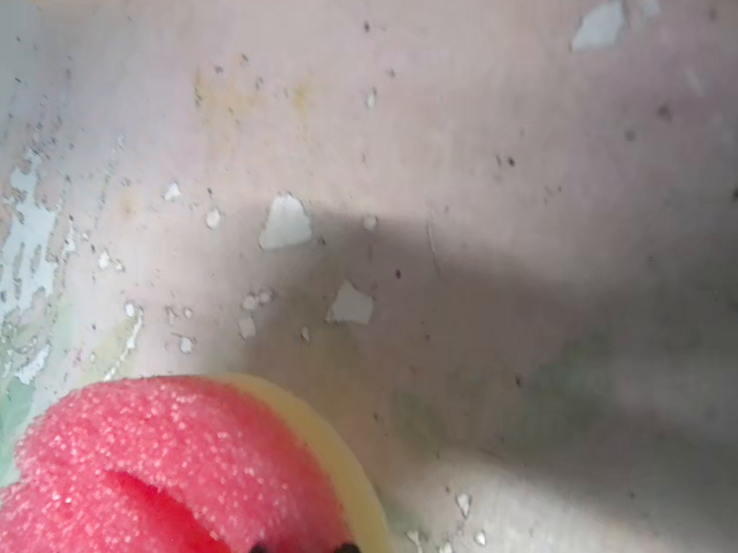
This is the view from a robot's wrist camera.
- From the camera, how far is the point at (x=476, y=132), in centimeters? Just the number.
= 14.3
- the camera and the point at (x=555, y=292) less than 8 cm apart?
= no
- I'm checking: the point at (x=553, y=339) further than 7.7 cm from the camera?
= yes
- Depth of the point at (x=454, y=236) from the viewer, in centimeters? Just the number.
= 14.5
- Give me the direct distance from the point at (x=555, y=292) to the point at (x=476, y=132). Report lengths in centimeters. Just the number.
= 4.6
